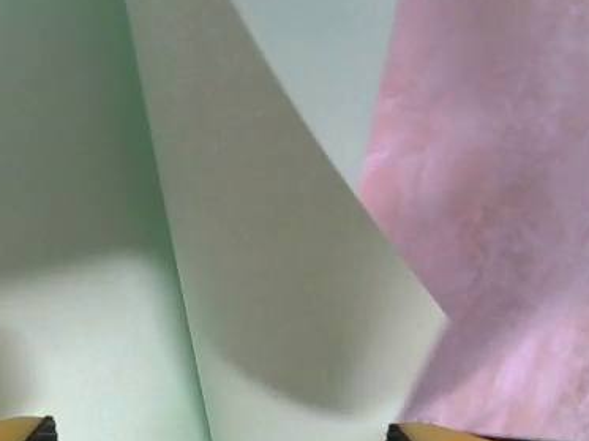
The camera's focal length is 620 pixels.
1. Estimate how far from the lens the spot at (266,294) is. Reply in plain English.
9.7 centimeters, roughly.
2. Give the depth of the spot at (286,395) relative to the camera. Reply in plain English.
10.6 centimeters from the camera.
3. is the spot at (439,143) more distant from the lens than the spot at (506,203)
no
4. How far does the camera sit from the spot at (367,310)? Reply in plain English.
Depth: 9.8 centimeters.
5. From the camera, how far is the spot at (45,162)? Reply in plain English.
Maybe 9.0 centimeters.
